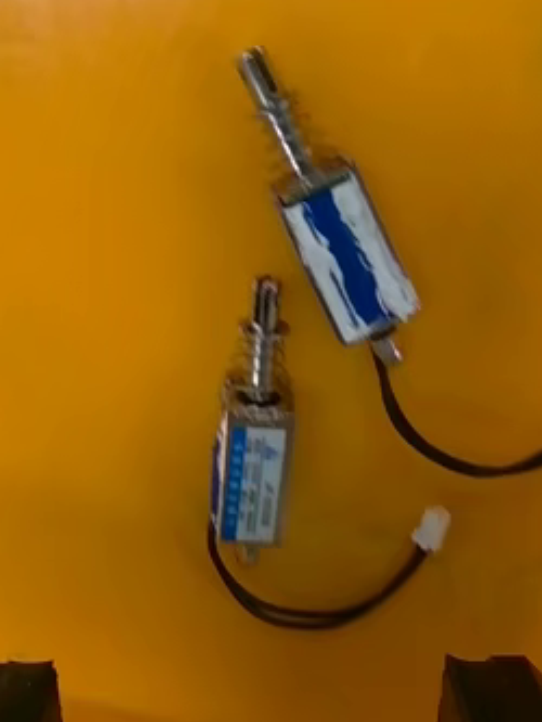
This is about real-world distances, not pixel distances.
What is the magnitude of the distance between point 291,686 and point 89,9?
0.505 ft

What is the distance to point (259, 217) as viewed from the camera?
0.158 meters

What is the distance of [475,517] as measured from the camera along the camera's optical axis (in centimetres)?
19.0

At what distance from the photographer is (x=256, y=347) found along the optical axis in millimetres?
160

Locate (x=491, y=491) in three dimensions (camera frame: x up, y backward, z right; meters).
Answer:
(-0.028, -0.188, 0.047)

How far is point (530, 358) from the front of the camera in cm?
17.5

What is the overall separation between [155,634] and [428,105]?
12.7 centimetres

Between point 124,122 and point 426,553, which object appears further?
point 426,553

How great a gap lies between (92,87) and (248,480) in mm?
77

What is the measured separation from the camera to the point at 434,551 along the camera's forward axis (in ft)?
0.633

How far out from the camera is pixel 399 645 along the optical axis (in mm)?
203

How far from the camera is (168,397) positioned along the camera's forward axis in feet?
0.562

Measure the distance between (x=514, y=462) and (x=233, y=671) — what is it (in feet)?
0.262

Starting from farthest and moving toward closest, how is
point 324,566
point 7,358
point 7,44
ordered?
point 324,566 > point 7,358 > point 7,44

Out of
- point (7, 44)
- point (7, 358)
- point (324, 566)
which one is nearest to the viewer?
point (7, 44)

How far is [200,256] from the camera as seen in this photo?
6.29 inches

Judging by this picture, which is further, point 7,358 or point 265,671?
point 265,671

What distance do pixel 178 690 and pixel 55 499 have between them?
57 mm

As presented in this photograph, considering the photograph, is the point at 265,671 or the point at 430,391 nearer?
the point at 430,391

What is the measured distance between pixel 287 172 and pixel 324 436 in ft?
0.184

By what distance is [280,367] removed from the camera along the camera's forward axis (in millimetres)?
167

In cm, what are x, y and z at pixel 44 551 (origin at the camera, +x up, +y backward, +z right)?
(-4.0, -18.3, -4.8)

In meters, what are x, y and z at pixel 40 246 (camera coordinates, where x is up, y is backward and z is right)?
(0.021, -0.156, -0.043)
